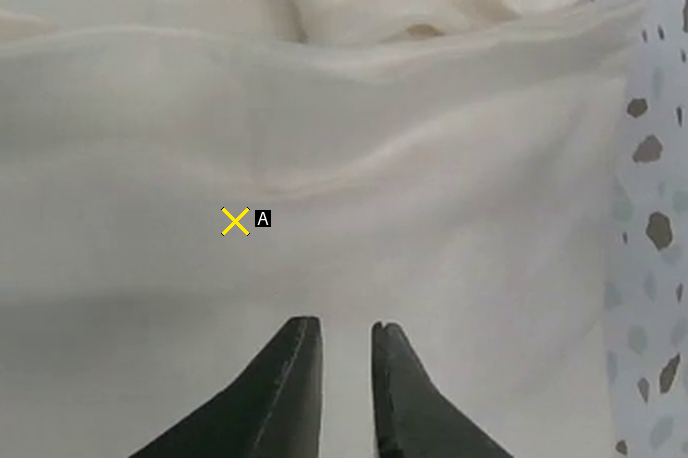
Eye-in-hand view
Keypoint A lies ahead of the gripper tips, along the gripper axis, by 60 mm.
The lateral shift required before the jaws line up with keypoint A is 33 mm left.
